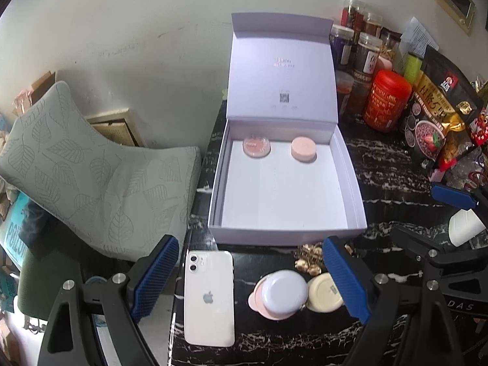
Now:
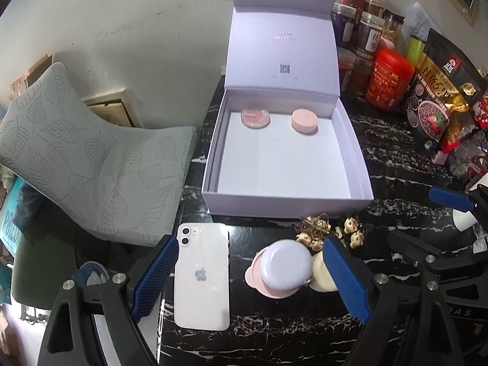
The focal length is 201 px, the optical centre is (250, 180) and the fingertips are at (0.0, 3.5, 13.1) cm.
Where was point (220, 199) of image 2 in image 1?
[225, 231]
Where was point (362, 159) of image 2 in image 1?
[358, 188]
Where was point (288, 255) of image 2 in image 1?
[286, 284]
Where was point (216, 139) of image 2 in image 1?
[220, 169]
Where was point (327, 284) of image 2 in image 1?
[322, 306]
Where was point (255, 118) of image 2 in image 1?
[256, 147]
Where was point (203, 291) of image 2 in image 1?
[210, 312]
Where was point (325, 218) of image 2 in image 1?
[321, 247]
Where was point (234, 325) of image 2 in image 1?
[238, 341]
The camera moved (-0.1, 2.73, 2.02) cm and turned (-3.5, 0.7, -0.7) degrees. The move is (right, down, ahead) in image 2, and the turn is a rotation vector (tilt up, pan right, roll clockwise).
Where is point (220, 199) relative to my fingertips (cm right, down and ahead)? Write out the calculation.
Match in image 1: (225, 231)
Lens distortion: too large to triangulate
Depth ~ 22.8 cm
Right of the camera = (x - centre x) * depth / focal length = (220 - 250) * 22.8 / 201 = -3.4 cm
Down from the camera = (y - centre y) * depth / focal length = (199 - 180) * 22.8 / 201 = 2.2 cm
From the fingertips = (right, down, depth) - fingertips = (-3.4, 2.2, 22.8) - (0.0, 3.5, 13.1) = (-3.4, -1.3, 9.7) cm
Between the fingers? no
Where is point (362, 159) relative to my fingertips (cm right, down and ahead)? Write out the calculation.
Match in image 1: (358, 188)
Lens distortion: too large to triangulate
Depth ~ 24.8 cm
Right of the camera ~ 15.7 cm
Down from the camera ~ -3.0 cm
From the fingertips = (right, down, depth) - fingertips = (15.7, -3.0, 24.8) - (0.0, 3.5, 13.1) = (15.7, -6.5, 11.7) cm
Between the fingers? no
